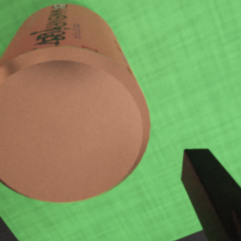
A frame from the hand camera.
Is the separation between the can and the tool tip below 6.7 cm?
yes
